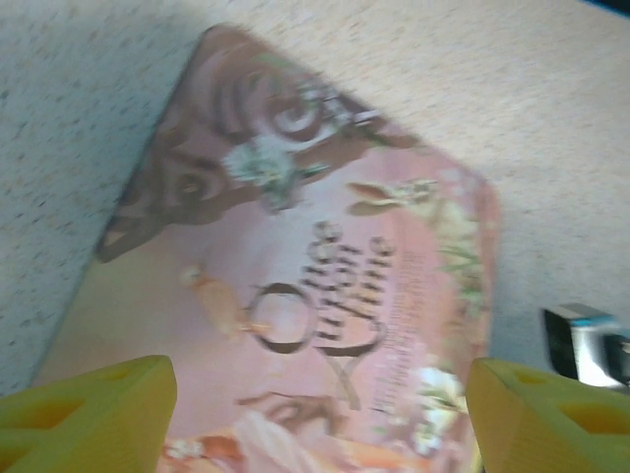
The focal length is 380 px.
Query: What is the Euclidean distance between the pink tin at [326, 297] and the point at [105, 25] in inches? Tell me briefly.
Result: Straight line: 8.1 in.
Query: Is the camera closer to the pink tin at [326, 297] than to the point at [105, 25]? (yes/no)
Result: Yes.
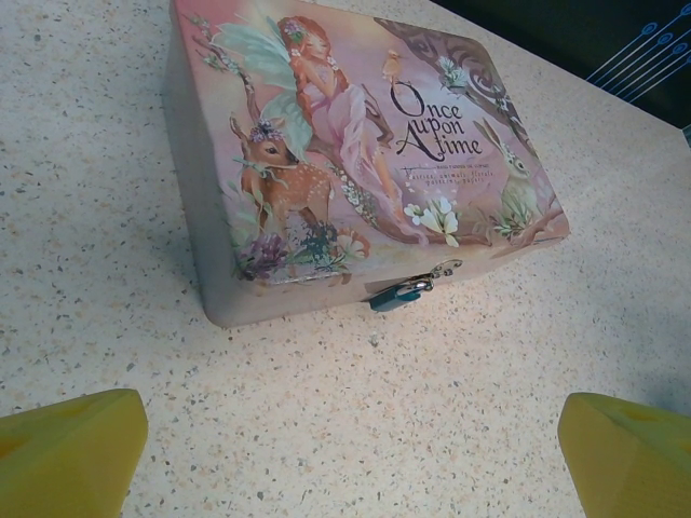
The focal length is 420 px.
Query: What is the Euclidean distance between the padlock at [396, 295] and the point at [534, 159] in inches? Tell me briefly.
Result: Straight line: 6.0 in.
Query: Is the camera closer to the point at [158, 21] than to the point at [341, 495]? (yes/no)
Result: No.
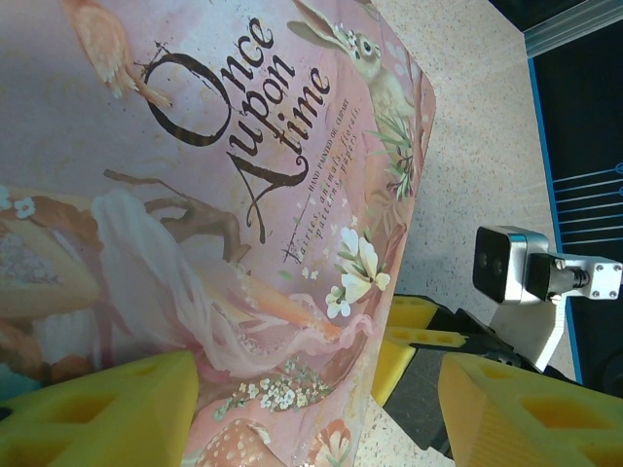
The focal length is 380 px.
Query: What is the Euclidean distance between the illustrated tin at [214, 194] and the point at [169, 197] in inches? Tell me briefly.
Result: Straight line: 0.5 in.
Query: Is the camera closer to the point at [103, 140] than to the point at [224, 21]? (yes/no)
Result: Yes.
